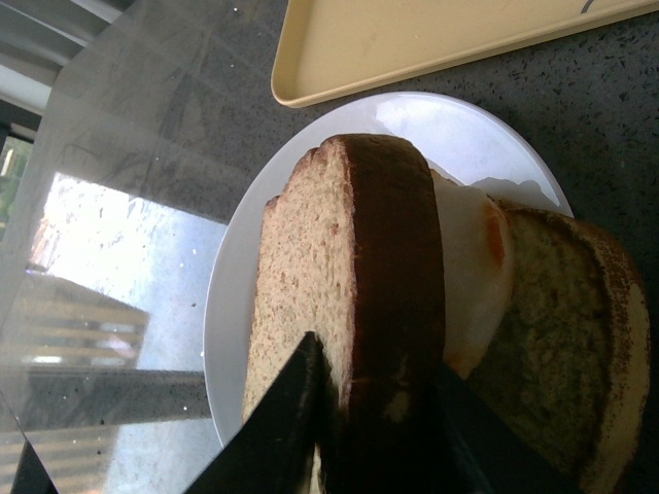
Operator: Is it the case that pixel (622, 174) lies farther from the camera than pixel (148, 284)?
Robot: no
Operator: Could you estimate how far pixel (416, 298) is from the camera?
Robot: From the lens, pixel (416, 298) is about 7.6 cm away.
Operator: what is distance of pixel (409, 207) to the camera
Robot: The depth of pixel (409, 207) is 8.1 cm.
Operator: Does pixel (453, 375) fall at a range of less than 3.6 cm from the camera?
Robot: no
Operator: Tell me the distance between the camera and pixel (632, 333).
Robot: The photo places pixel (632, 333) at a depth of 9.4 cm.
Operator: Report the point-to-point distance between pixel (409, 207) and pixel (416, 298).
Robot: Pixel (409, 207) and pixel (416, 298) sit about 1.8 cm from each other.
